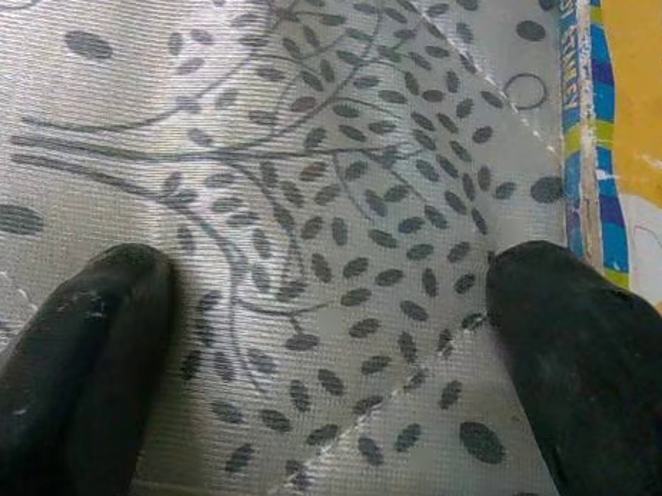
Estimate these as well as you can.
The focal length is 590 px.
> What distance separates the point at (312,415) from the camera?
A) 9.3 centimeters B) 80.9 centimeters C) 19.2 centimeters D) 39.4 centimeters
A) 9.3 centimeters
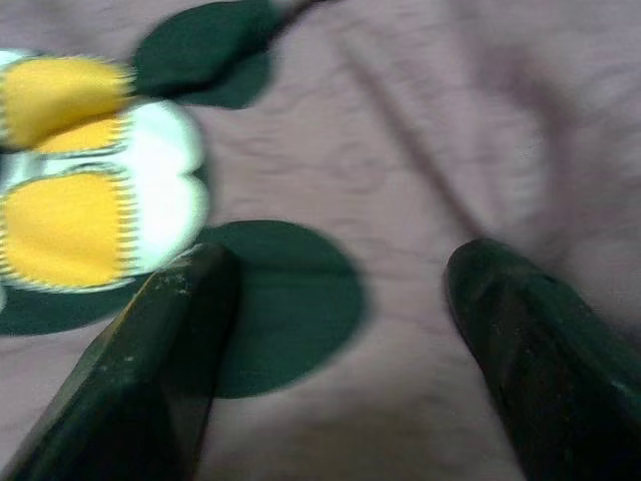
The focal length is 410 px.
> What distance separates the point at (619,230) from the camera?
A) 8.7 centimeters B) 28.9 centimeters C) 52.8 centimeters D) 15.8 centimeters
A) 8.7 centimeters
